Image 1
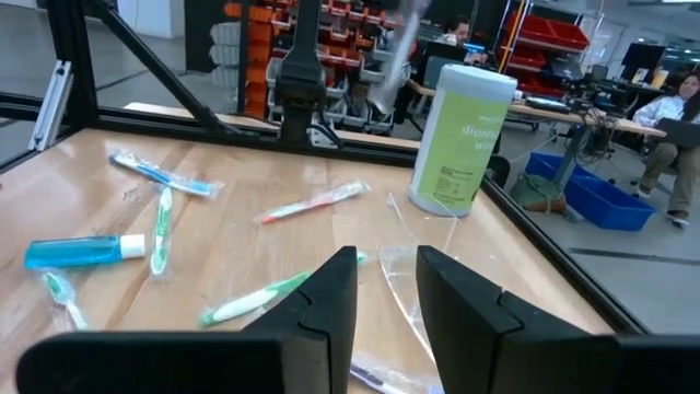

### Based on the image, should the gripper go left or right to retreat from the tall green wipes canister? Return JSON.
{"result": "left"}

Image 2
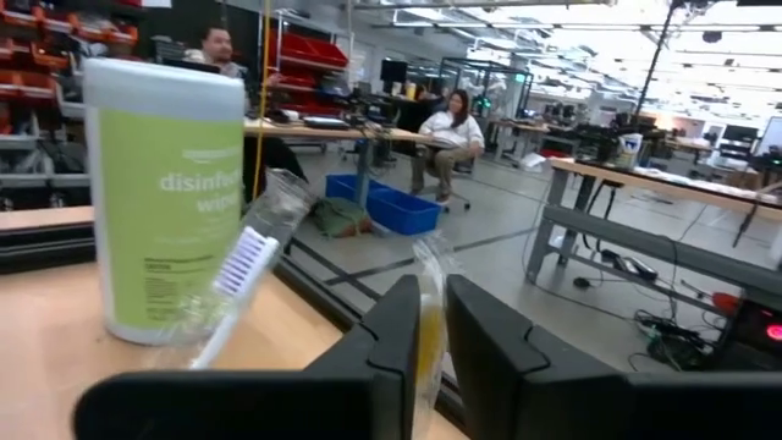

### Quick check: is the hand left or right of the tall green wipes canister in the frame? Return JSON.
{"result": "right"}

